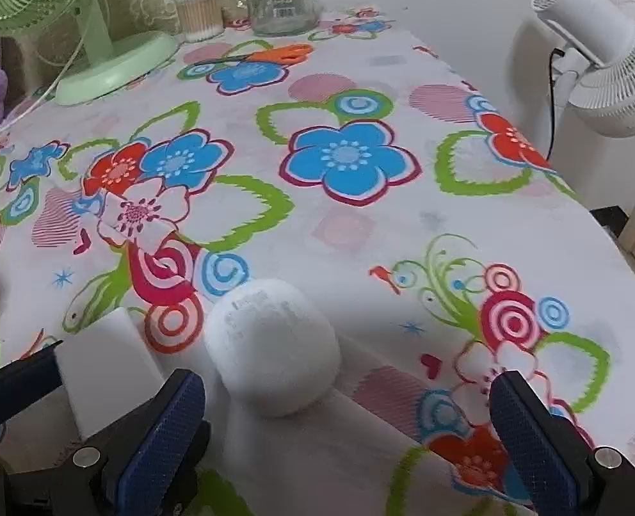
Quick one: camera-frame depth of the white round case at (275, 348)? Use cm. 13.2 cm
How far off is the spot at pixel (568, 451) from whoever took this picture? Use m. 0.066 m
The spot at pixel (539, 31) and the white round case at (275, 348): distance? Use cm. 74.5 cm
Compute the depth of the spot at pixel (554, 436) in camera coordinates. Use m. 0.072 m
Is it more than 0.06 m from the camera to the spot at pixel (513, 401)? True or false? true
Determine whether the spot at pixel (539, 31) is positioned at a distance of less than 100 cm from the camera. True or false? true
